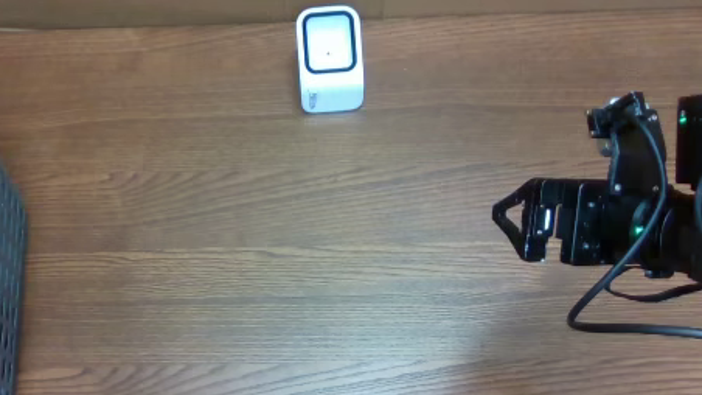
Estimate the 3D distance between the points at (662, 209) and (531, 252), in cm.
10.0
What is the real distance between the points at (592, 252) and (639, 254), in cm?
4.0
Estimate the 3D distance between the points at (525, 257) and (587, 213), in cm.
5.7
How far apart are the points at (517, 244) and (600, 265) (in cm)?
6.5
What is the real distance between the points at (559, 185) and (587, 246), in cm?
5.2
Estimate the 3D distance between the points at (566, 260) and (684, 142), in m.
0.122
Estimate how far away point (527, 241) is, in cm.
56.5
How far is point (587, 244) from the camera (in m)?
0.554
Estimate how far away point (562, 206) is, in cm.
55.4
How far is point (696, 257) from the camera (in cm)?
43.0
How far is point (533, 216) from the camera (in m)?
0.556
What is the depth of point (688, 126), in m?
0.470
